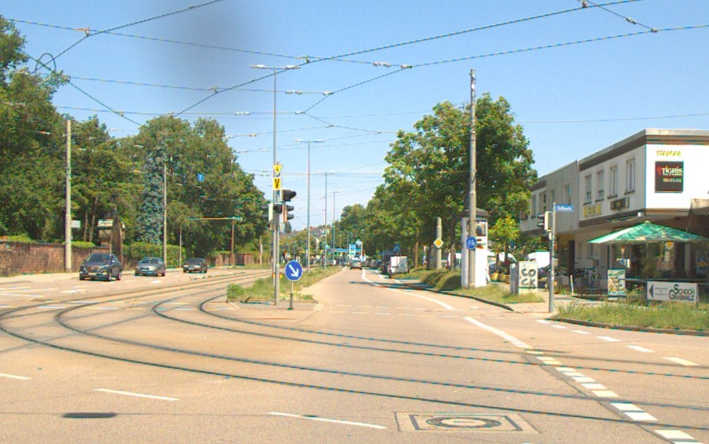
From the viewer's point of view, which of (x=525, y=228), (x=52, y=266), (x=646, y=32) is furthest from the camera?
(x=525, y=228)

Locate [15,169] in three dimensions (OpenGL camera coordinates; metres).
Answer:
(-25.80, 3.81, -80.94)

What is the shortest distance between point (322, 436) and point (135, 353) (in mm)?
8325

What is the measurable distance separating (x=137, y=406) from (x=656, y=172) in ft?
126

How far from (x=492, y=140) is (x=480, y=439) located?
50.8 metres

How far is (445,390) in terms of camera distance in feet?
39.5

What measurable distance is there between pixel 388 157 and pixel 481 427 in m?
61.4

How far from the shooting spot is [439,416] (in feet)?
32.8

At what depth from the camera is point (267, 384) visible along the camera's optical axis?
1245 centimetres

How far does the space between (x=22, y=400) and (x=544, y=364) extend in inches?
305

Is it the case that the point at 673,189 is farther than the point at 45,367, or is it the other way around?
the point at 673,189

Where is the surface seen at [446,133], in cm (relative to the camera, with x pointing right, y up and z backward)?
(534, 486, -6040)

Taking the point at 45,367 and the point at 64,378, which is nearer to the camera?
the point at 64,378

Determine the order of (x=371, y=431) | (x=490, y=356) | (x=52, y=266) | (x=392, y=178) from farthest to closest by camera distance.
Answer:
(x=52, y=266), (x=392, y=178), (x=490, y=356), (x=371, y=431)

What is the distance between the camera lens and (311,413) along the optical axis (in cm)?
988

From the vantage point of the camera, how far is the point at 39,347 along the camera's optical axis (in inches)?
686

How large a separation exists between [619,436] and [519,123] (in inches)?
1987

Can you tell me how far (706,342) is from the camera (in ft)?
69.3

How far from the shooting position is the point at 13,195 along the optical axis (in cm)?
8016

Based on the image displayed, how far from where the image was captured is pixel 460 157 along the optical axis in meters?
63.4

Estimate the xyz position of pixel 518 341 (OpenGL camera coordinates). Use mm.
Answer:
(3169, -2196, -20017)

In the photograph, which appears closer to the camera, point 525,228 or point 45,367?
point 45,367

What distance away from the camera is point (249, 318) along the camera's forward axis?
88.1ft
